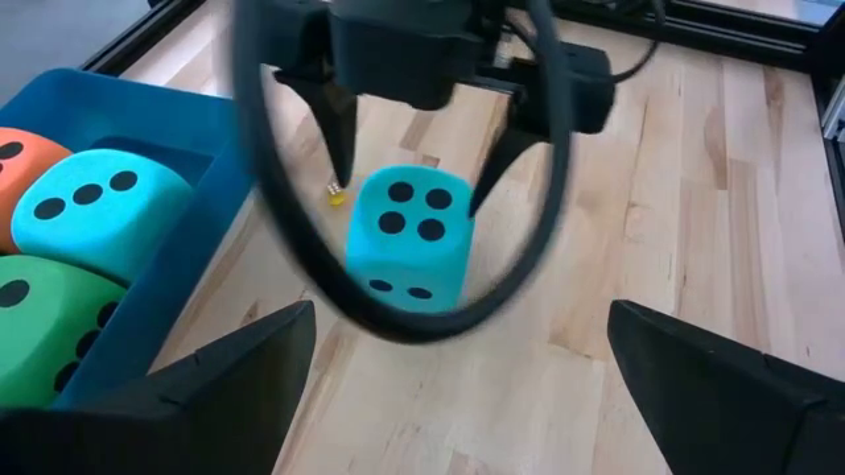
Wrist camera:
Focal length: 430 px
Could you work out how far sideways the hand has to go to line up with the blue tray at (93, 111)? Reply in plain English.
=> I need to move sideways to line up with the blue tray at (93, 111), and the move is 12.4 inches to the left.
How far are the tips of the gripper jaws from the green die at (60, 298)? Reply in plain English.
=> The distance separating the green die at (60, 298) from the fingertips is 9.9 inches.
How much should the hand move in the plane perpendicular to the gripper's axis to point right at the orange die at (31, 152)? Reply in plain English.
=> For a straight-on approach to the orange die at (31, 152), shift the end effector 11.1 inches to the left and 0.5 inches up.
what's the forward distance to the orange die at (31, 152) from the fingertips along the gripper's axis
Reply in plain English.
=> Along where the gripper points, the separation between its tips and the orange die at (31, 152) is 7.7 inches.
